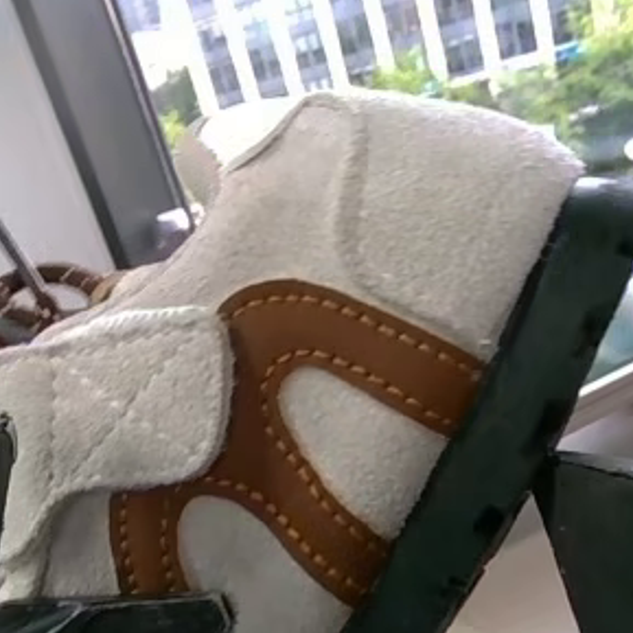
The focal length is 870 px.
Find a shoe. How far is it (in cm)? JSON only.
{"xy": [355, 355], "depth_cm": 10.9}
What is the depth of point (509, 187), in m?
0.10
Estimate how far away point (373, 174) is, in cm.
10.9
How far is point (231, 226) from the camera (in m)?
0.12
